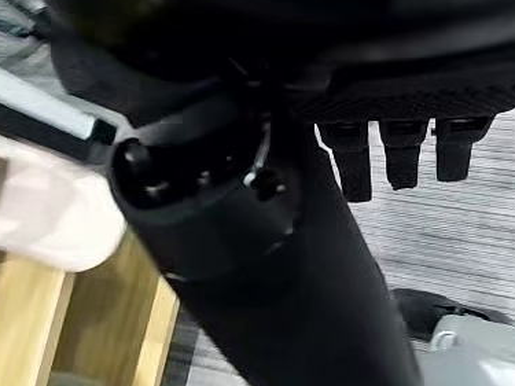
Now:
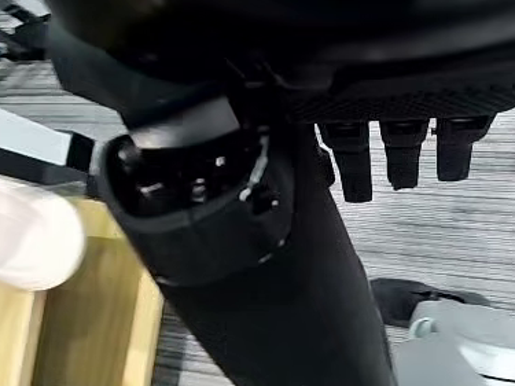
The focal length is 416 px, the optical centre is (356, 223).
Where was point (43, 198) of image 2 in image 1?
[86, 177]
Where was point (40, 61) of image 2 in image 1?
hidden
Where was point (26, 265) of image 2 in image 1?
[63, 244]
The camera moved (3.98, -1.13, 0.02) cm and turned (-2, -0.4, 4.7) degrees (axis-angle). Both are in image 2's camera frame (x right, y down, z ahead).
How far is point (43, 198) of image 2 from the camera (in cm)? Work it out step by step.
In image 1: (86, 177)
Lens distortion: small
With the camera's turn undone = (86, 177) rotated by (2, 0.4, -4.7) degrees = (86, 185)
Parallax in x = 86 - 43 = 43 px
Pixels from centre = 86 - 356 = -270 px
Depth = (focal length · move right - pixels from centre · move ahead) / parallax = (416 · 3.98 - (-270) · 0.02) / 43 = (1655.68 - (-5.4)) / 43 = 1661.08 / 43 = 38.6 cm
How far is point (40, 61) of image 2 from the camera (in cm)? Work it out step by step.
In image 1: hidden, so can't triangulate
Estimated depth ≈ 79.9 cm
